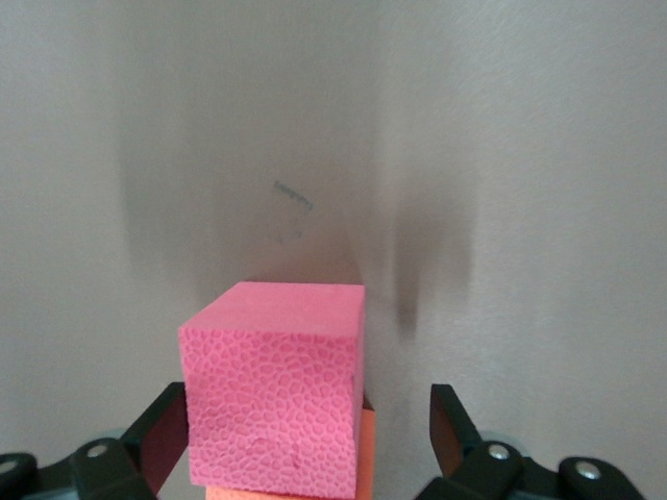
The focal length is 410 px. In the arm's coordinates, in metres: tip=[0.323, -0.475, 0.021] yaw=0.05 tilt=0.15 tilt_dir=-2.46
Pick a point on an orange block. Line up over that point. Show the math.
Orange block: at (367, 440)
Spot straight below the gripper: (311, 407)
Error right in the image ~ 0.022 m
Error up in the image ~ -0.025 m
Image right, in the arm's axes = (cos(yaw), sin(yaw)) = (cos(0.05), sin(0.05)) = (0.999, 0.050)
Image up, in the arm's axes = (-sin(yaw), cos(yaw)) = (-0.050, 0.999)
Move = error right * image right + error up * image up = 0.022 * (0.999, 0.050) + (-0.025) * (-0.050, 0.999) = (0.023, -0.024) m
Goal = tip + move = (0.323, -0.475) + (0.023, -0.024) = (0.346, -0.499) m
Length of the move = sqrt(0.023**2 + (-0.024)**2) = 0.033 m
Lined up before the move (within 0.02 m)? 0.033 >= 0.02, so no
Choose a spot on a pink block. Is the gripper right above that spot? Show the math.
Pink block: at (272, 354)
Spot straight below the gripper: (311, 407)
Error right in the image ~ -0.005 m
Error up in the image ~ 0.036 m
Image right, in the arm's axes = (cos(yaw), sin(yaw)) = (cos(0.05), sin(0.05)) = (0.999, 0.050)
Image up, in the arm's axes = (-sin(yaw), cos(yaw)) = (-0.050, 0.999)
Move = error right * image right + error up * image up = -0.005 * (0.999, 0.050) + 0.036 * (-0.050, 0.999) = (-0.007, 0.036) m
Goal = tip + move = (0.323, -0.475) + (-0.007, 0.036) = (0.316, -0.439) m
Length of the move = sqrt((-0.007)**2 + 0.036**2) = 0.037 m
Lined up (within 0.02 m)? 0.037 >= 0.02, so no
